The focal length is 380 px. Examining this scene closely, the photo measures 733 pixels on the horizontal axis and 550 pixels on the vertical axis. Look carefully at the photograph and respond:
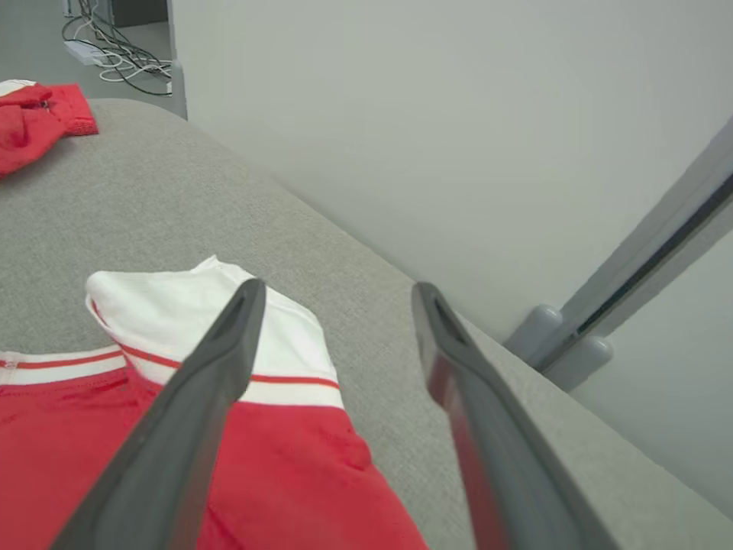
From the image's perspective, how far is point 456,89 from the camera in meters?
0.472

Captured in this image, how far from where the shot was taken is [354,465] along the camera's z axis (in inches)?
7.00

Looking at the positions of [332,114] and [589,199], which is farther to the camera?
[332,114]

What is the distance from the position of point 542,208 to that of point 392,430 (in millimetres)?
365

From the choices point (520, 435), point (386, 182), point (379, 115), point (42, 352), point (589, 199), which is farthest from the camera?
point (386, 182)

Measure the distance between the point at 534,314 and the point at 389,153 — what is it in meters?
0.315

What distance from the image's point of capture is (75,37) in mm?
1391

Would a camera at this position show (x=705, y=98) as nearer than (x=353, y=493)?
No

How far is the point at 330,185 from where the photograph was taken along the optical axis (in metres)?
0.695

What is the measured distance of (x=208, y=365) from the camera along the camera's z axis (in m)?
0.076

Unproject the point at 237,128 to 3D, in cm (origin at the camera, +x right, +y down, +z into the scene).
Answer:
(-28.9, -32.8, 81.4)

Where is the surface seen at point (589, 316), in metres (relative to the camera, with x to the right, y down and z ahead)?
(0.292, 0.054, 0.505)

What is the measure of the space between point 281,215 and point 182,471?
0.304 meters

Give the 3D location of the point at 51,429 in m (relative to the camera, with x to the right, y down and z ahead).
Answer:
(-0.151, 0.074, 0.166)

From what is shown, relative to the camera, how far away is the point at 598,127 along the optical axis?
0.397 metres

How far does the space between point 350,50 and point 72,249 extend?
0.469 m

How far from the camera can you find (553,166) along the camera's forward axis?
441 mm

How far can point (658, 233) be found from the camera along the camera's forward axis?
16.08 inches

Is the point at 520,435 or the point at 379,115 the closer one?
the point at 520,435

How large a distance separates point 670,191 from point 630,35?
15.5 cm

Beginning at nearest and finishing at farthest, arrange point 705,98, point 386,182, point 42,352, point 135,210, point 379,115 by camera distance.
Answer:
1. point 42,352
2. point 135,210
3. point 705,98
4. point 379,115
5. point 386,182

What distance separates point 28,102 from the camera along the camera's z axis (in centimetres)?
34.3

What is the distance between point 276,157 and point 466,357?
76.3cm
